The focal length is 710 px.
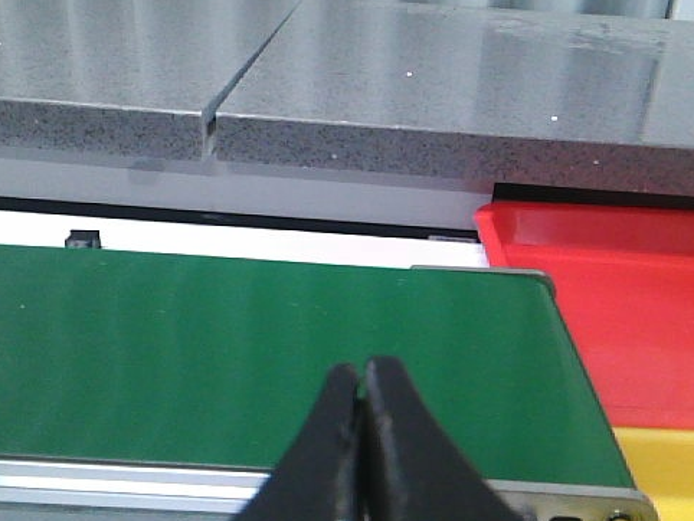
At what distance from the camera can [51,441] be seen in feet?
0.86

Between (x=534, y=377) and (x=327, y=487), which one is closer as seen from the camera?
(x=327, y=487)

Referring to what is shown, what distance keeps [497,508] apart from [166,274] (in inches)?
12.21

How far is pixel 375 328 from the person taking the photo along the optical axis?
1.094ft

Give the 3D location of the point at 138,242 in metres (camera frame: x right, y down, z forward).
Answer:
(-0.156, -0.014, 0.535)

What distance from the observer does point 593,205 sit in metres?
0.56

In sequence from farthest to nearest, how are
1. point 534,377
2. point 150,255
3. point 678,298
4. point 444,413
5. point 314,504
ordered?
point 678,298 → point 150,255 → point 534,377 → point 444,413 → point 314,504

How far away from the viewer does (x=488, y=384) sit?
0.992 feet

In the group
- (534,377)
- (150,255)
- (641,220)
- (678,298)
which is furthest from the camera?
(641,220)

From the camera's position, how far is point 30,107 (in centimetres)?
52.1

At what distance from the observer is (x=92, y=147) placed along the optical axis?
534 millimetres

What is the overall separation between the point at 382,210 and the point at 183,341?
0.28m

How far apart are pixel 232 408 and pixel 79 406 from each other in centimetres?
5.7

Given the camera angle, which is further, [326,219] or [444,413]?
[326,219]

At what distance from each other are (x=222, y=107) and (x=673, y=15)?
2.571ft

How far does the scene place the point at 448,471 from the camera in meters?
0.08

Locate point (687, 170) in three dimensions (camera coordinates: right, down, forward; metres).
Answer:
(0.251, -0.067, 0.521)

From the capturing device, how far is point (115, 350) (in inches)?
12.16

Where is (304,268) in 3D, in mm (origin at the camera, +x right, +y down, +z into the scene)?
(-23, 4, 377)

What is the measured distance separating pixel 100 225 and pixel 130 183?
4.0 centimetres

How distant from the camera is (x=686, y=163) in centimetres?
51.9

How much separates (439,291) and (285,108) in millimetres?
241

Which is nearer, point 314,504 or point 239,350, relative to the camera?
point 314,504
